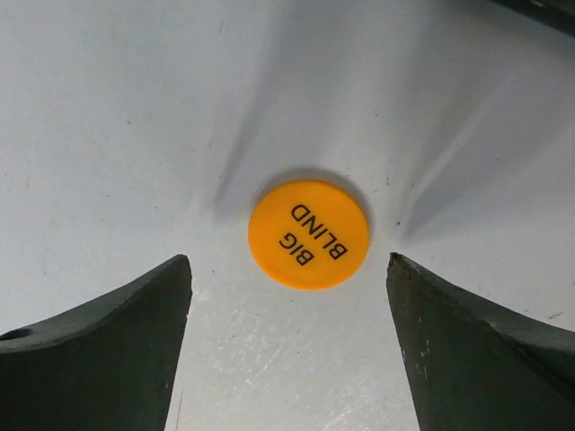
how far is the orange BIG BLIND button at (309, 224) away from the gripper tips 1.7 centimeters.
